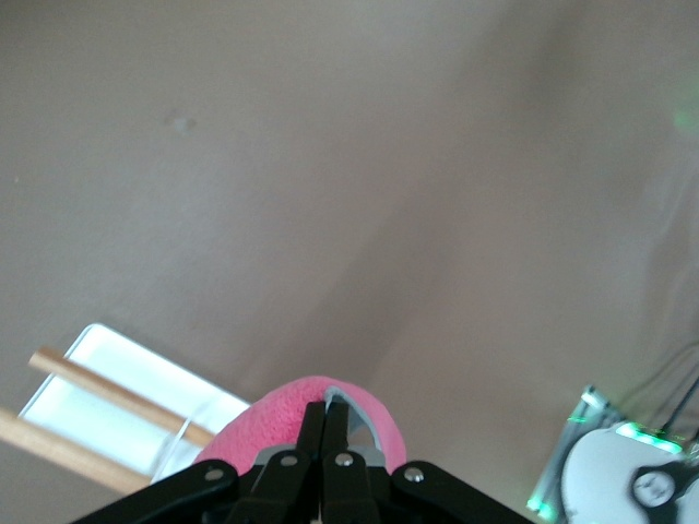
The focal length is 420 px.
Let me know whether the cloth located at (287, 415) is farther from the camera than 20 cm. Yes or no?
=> No
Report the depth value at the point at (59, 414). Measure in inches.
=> Roughly 15.2 in from the viewpoint.
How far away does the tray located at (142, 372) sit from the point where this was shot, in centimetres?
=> About 41.2 cm from the camera.
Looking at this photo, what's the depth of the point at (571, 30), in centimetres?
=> About 69.9 cm from the camera.
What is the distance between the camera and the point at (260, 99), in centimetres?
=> It's roughly 49.5 cm from the lens.
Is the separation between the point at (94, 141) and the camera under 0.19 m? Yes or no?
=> No
